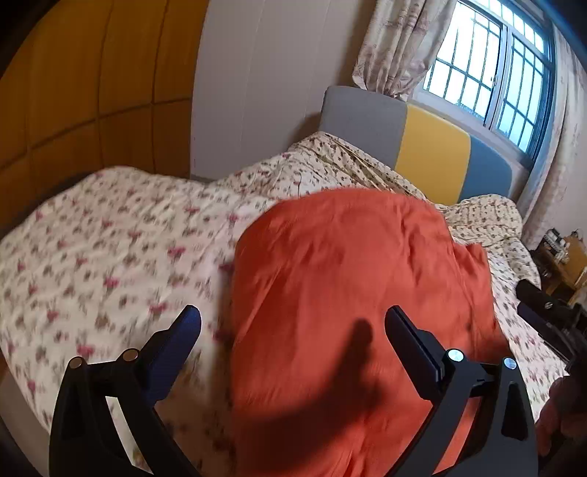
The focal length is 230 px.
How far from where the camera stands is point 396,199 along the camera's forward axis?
20.6cm

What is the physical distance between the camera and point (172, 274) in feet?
0.94

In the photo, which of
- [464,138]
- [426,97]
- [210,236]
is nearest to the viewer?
[210,236]

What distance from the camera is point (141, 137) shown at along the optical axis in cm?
97.1

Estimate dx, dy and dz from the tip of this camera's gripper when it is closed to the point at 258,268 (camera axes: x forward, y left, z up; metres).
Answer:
(0.050, 0.028, 0.016)

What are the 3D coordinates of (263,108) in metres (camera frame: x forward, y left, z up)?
(1.234, 0.191, 0.860)

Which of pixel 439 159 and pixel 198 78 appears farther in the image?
pixel 198 78

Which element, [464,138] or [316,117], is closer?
[464,138]

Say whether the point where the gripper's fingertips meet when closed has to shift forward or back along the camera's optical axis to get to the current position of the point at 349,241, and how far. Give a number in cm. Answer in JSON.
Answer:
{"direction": "forward", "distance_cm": 3.8}

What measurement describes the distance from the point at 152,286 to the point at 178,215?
170 millimetres

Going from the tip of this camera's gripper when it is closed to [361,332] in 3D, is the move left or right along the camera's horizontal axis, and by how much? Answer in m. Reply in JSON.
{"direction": "right", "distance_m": 0.041}

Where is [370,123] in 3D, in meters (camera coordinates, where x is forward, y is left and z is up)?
(0.874, -0.348, 0.550)

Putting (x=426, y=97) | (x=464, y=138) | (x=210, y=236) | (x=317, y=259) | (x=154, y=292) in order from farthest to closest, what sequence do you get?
1. (x=426, y=97)
2. (x=464, y=138)
3. (x=210, y=236)
4. (x=154, y=292)
5. (x=317, y=259)

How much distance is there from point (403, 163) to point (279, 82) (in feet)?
2.85

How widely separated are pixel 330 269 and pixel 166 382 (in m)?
0.12

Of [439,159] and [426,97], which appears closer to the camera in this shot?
[439,159]

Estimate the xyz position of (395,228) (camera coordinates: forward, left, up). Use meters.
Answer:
(0.177, -0.086, 0.014)

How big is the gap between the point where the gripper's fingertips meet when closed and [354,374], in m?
0.06

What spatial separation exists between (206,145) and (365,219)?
5.417 ft

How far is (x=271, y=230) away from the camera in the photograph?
20.3 centimetres

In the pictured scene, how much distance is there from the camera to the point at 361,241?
16.7 centimetres

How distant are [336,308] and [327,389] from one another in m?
0.05

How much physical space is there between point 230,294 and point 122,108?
118.4 cm

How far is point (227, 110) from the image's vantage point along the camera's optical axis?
1.29 m

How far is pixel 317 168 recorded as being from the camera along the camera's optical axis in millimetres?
819

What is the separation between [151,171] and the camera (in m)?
1.18

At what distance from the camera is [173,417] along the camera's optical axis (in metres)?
0.15
